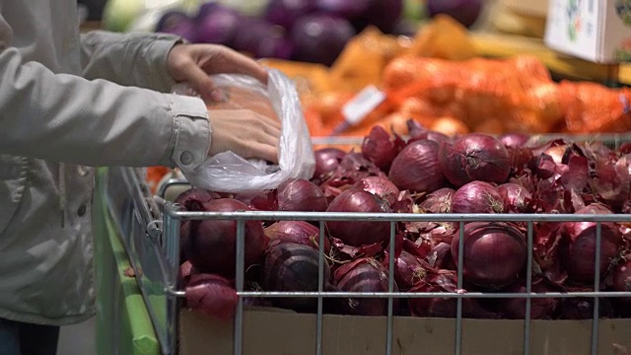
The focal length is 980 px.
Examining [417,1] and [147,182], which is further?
[417,1]

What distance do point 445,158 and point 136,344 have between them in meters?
0.53

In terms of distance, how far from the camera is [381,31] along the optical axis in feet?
12.9

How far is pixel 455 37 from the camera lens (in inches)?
126

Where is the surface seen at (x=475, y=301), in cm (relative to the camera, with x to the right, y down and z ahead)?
(18, 14, 113)

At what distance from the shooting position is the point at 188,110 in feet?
3.83

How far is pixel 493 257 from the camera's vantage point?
43.1 inches

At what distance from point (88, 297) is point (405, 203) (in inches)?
17.9

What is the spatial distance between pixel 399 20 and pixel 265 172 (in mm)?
2761

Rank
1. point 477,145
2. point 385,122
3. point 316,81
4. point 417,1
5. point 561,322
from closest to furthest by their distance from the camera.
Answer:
point 561,322, point 477,145, point 385,122, point 316,81, point 417,1

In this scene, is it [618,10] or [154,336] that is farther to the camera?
[618,10]

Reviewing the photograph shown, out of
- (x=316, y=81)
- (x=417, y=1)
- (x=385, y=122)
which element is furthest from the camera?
(x=417, y=1)

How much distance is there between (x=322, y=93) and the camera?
124 inches

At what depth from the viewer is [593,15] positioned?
231 cm

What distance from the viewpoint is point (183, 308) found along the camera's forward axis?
106 centimetres

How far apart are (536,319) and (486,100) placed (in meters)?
1.57

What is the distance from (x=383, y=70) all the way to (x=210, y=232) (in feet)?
7.30

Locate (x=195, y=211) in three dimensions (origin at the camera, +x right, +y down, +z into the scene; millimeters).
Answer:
(-135, 38, 1100)

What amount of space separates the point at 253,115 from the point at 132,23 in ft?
9.54

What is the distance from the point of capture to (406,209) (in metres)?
1.33

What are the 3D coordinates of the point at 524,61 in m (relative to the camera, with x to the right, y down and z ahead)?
(0.60, -0.33, 2.81)

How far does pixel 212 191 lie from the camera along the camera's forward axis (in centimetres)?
130
